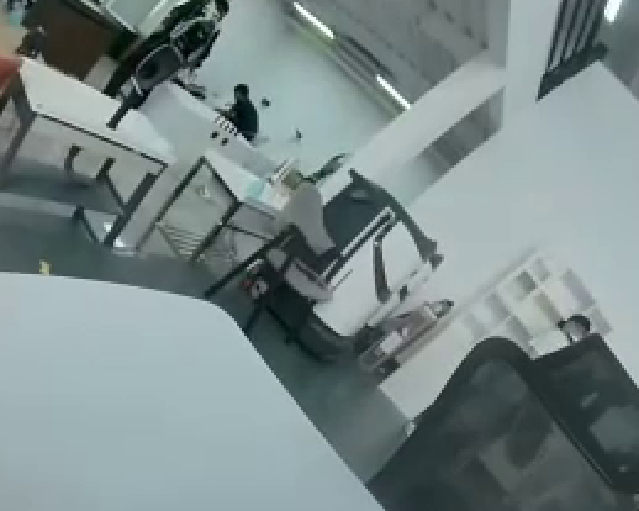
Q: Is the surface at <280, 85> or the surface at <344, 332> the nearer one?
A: the surface at <344, 332>
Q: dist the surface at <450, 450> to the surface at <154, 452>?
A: 50.9 cm
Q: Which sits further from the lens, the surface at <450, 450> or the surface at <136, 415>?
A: the surface at <450, 450>
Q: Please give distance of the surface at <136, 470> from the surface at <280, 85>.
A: 763.2 cm
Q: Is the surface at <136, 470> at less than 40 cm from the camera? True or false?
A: true
